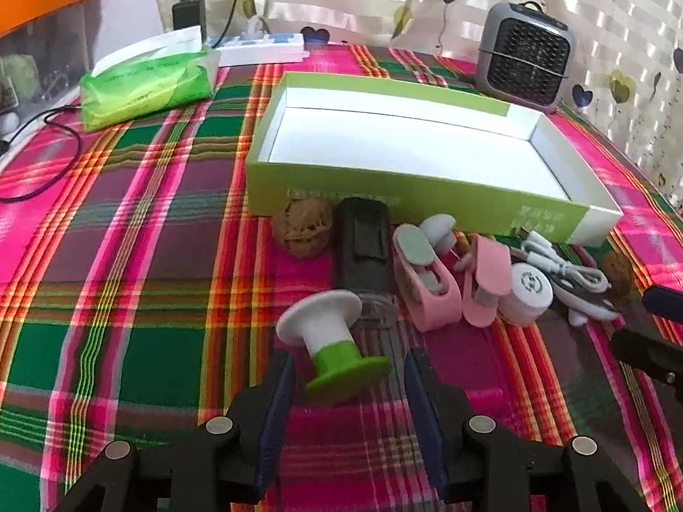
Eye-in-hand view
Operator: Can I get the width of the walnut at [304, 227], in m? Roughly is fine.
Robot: 0.03 m.
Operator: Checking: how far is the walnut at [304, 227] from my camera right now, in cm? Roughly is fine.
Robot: 16 cm.
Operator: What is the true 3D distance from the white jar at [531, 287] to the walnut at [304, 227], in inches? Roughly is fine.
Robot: 4 in.
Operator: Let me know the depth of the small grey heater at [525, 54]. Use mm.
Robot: 321 mm.
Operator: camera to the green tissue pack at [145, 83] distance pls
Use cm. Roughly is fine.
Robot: 25 cm.
